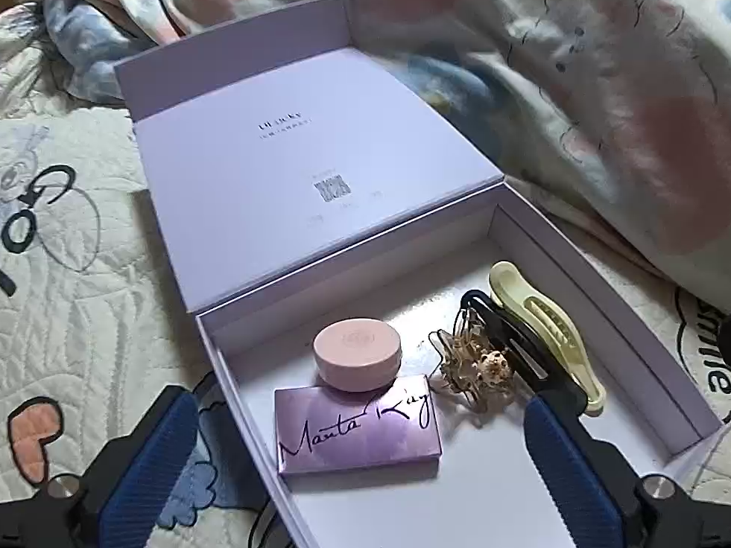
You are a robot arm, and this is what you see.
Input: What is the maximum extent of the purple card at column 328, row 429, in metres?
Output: About 0.089 m, I think.
